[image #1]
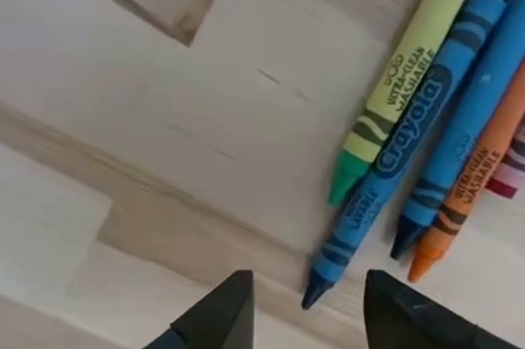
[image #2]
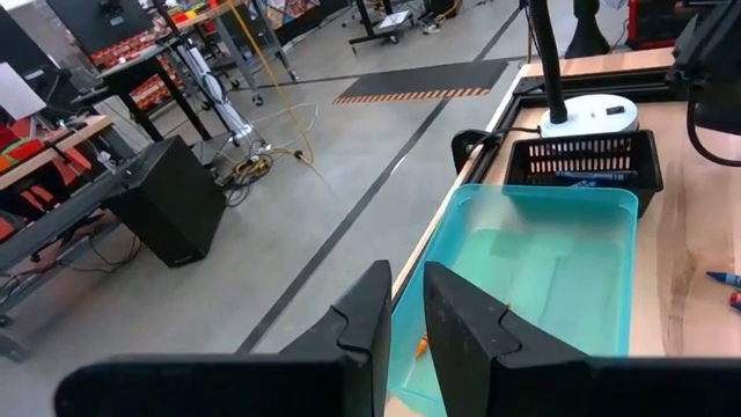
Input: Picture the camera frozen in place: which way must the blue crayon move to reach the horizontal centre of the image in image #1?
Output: left
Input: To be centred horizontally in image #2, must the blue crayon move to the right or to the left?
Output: left
